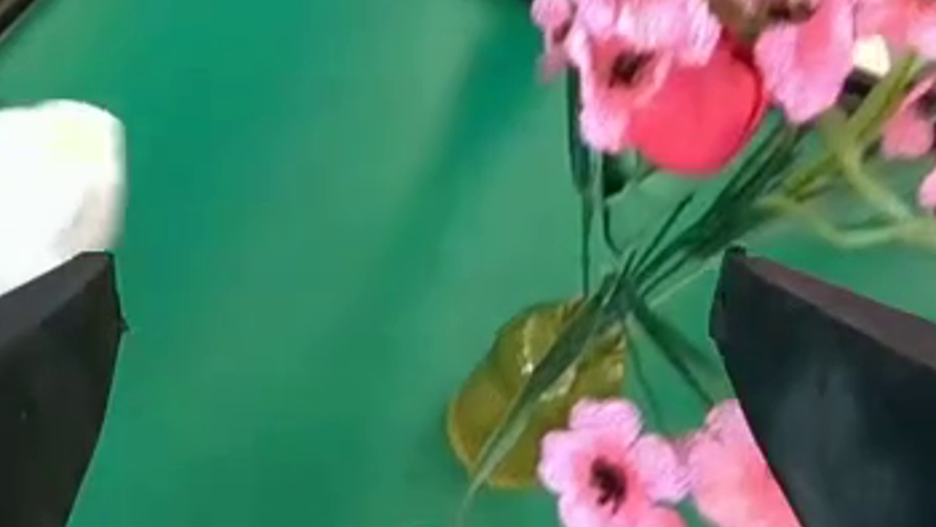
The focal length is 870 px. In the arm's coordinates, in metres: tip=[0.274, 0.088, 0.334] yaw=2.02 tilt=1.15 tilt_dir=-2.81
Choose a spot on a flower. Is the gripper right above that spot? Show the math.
Flower: at (611, 469)
Going straight down, the gripper lands: below the picture
Error right in the picture ≈ 0.075 m
Error up in the picture ≈ 0.025 m
Picture right, in the arm's axes = (cos(yaw), sin(yaw)) = (cos(2.02), sin(2.02)) = (-0.434, 0.901)
Picture up, in the arm's axes = (-sin(yaw), cos(yaw)) = (-0.901, -0.434)
Move = error right · picture right + error up · picture up = 0.075 · (-0.434, 0.901) + 0.025 · (-0.901, -0.434) = (-0.055, 0.057) m
Goal = tip + move = (0.274, 0.088) + (-0.055, 0.057) = (0.219, 0.145) m
Distance to move = √((-0.055)² + 0.057²) = 0.079 m
Lined up (within 0.02 m)? 0.079 ≥ 0.02, so no
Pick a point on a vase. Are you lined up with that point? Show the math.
Vase: at (592, 381)
Going straight down, the gripper lands: below the picture
Error right in the picture ≈ 0.165 m
Error up in the picture ≈ 0.141 m
Picture right, in the arm's axes = (cos(yaw), sin(yaw)) = (cos(2.02), sin(2.02)) = (-0.434, 0.901)
Picture up, in the arm's axes = (-sin(yaw), cos(yaw)) = (-0.901, -0.434)
Move = error right · picture right + error up · picture up = 0.165 · (-0.434, 0.901) + 0.141 · (-0.901, -0.434) = (-0.199, 0.087) m
Goal = tip + move = (0.274, 0.088) + (-0.199, 0.087) = (0.075, 0.175) m
Distance to move = √((-0.199)² + 0.087²) = 0.217 m
Lined up (within 0.02 m)? 0.217 ≥ 0.02, so no
